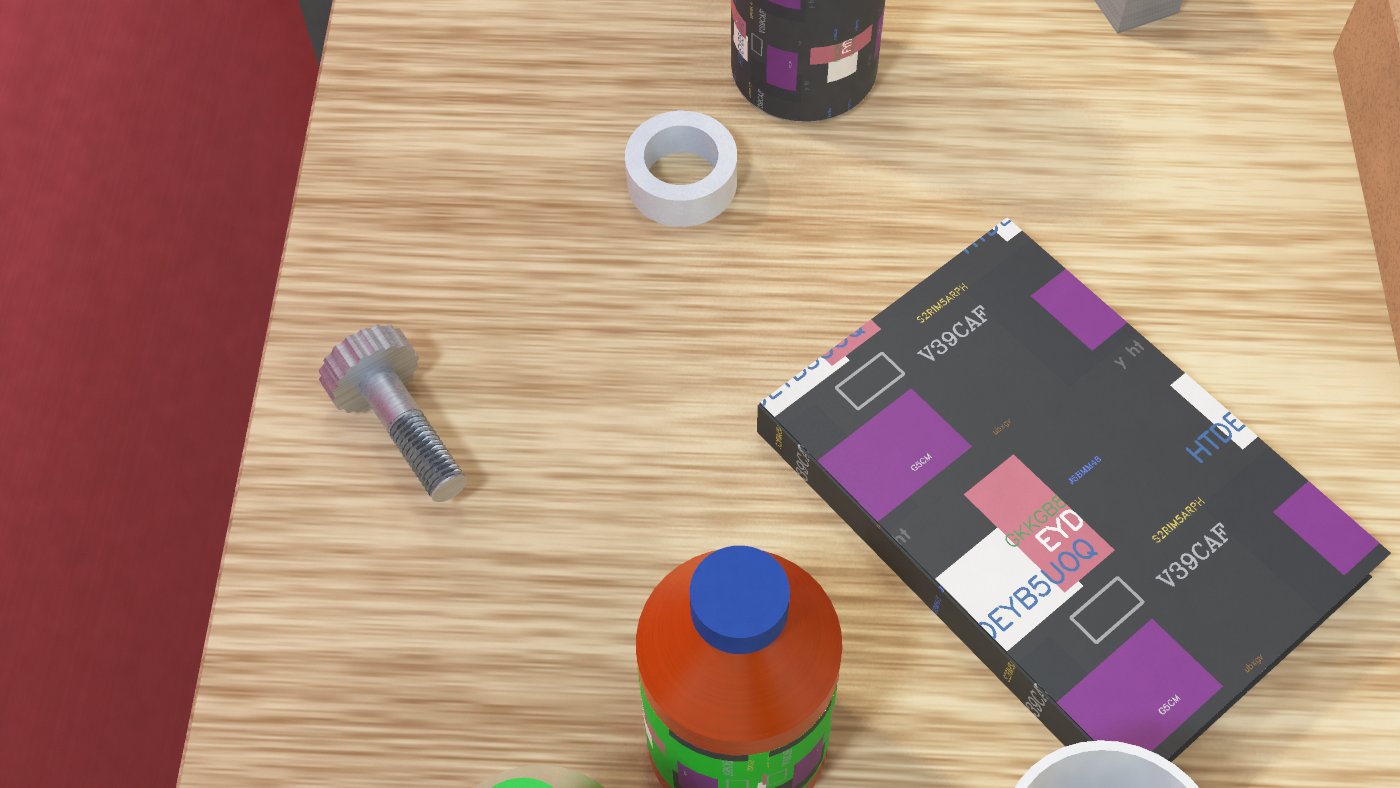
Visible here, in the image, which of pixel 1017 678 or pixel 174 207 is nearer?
pixel 1017 678

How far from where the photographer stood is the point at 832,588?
0.666 meters

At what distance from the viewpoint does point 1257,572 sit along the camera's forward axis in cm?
64.2

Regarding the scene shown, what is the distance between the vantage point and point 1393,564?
0.668 metres

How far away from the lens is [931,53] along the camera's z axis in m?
0.796

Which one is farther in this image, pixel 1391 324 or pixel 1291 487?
pixel 1391 324

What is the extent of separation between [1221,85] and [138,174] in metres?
0.655

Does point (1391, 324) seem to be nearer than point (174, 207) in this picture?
Yes

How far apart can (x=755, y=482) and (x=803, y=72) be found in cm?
18.2

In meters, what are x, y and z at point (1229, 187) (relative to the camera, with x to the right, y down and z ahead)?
(0.230, -0.090, 0.757)

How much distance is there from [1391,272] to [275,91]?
3.028ft

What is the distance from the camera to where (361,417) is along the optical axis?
0.706 m

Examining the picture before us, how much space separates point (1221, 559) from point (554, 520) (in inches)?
9.95

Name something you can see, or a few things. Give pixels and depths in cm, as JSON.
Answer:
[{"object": "bolt", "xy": [382, 388], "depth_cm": 68.1}]

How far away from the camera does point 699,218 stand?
0.747 meters

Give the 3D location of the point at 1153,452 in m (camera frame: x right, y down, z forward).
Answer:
(0.174, 0.022, 0.667)

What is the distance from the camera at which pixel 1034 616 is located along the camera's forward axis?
2.082 ft

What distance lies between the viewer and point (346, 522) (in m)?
0.683
